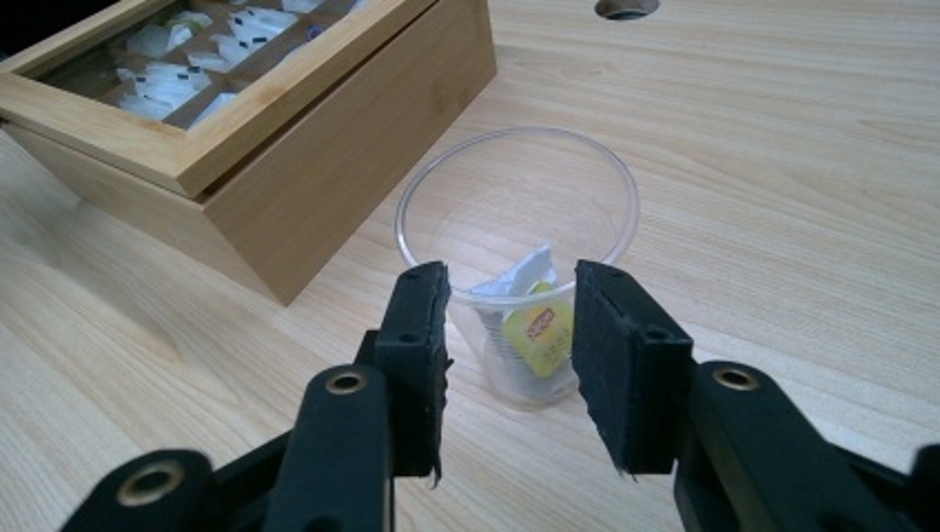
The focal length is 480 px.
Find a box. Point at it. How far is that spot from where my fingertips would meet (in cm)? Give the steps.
Where the fingertips would meet: at (507, 294), depth: about 11.2 cm
Box: at (253, 182), depth: about 21.3 cm
Forward = object depth - fingertip depth = 21.3 - 11.2 = 10.1 cm
Right of the fingertips: about -10.4 cm
Down from the fingertips: about -4.3 cm
Total distance = sqrt(forward^2 + right^2 + down^2) = sqrt(10.1^2 + (-10.4)^2 + (-4.3)^2) = 15.1 cm
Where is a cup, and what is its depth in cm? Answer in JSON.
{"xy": [519, 205], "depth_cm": 17.8}
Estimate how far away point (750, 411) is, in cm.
6.2
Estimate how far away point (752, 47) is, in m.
0.321
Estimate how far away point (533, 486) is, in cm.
18.0
